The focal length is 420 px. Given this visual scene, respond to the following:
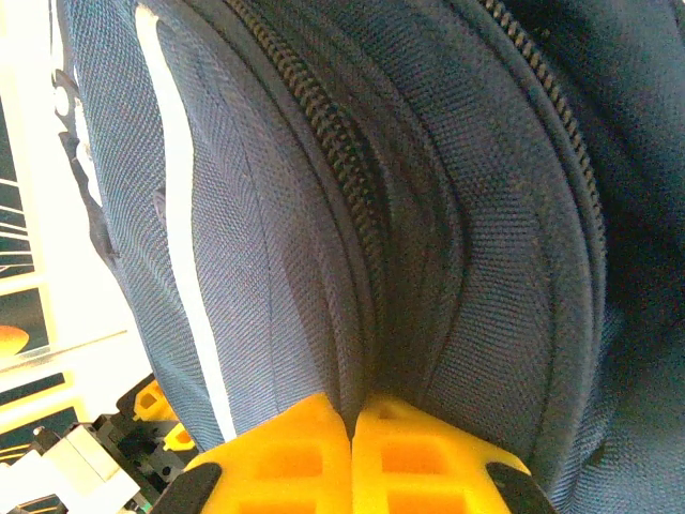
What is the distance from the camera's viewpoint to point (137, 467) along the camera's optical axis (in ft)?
0.900

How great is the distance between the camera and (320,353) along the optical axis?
85 millimetres

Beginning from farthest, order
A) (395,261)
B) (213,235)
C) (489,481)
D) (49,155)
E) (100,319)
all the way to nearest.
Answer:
1. (100,319)
2. (49,155)
3. (213,235)
4. (395,261)
5. (489,481)

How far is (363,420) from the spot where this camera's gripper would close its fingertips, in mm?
18

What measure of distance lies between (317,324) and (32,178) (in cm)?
46.6

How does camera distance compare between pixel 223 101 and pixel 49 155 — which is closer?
pixel 223 101

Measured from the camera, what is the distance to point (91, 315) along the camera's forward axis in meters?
0.712

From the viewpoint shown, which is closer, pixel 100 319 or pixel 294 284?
pixel 294 284

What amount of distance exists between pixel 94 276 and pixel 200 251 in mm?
614

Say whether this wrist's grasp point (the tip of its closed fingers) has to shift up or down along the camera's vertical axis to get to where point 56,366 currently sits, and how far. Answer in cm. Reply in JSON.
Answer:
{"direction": "down", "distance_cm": 15.2}

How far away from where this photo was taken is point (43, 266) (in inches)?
21.44

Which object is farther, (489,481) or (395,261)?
(395,261)

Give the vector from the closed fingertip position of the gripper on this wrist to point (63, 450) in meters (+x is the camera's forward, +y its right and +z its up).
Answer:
(0.133, -0.153, -0.068)

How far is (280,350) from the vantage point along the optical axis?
3.80 inches

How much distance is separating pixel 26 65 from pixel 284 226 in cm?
37.6

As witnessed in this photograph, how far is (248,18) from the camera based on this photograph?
0.069m

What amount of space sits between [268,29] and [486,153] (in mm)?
41

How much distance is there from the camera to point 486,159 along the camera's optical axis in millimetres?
62

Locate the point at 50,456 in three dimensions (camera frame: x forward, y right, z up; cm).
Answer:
(22.2, -15.4, -10.3)

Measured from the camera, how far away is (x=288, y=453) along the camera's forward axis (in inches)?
2.74

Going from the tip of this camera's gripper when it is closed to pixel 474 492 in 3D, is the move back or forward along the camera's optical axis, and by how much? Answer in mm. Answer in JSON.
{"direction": "back", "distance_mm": 37}

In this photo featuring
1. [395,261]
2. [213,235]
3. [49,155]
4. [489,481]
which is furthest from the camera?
[49,155]

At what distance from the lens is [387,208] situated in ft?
0.244

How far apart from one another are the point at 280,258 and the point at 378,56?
0.040 m

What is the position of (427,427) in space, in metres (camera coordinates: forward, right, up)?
(0.073, 0.015, -0.029)

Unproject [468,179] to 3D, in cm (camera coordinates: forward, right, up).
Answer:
(6.6, 2.0, 1.3)
